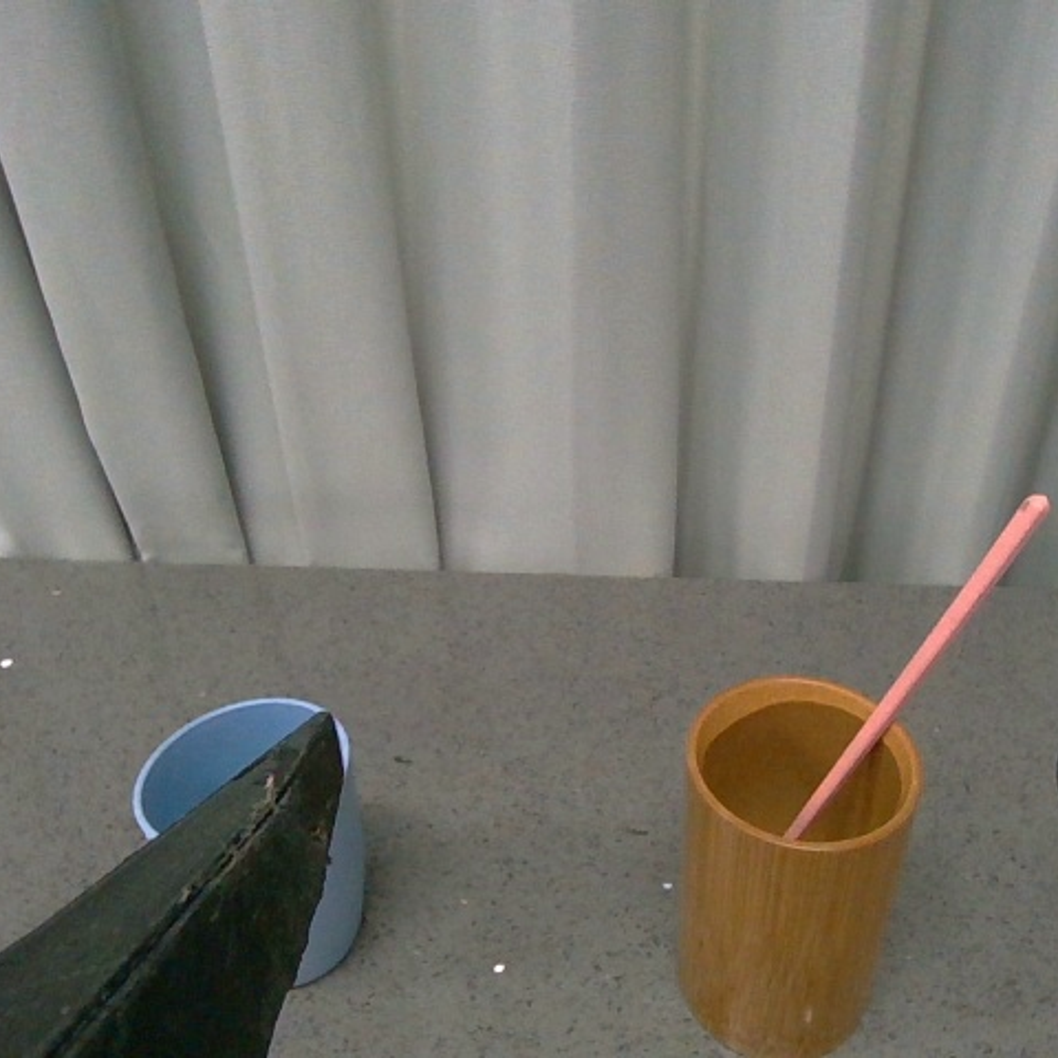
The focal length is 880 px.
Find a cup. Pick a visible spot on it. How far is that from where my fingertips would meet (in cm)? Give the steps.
Where the fingertips would meet: at (678, 736), depth ≈ 10.0 cm
Cup: at (781, 915), depth ≈ 29.7 cm
Forward = object depth - fingertip depth = 29.7 - 10.0 = 19.7 cm
Right of the fingertips ≈ 5.1 cm
Down from the fingertips ≈ 10.5 cm
Distance = sqrt(forward^2 + right^2 + down^2) = sqrt(19.7^2 + 5.1^2 + 10.5^2) = 22.9 cm
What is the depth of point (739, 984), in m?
0.325
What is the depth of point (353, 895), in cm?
37.7
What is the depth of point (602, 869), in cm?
42.3
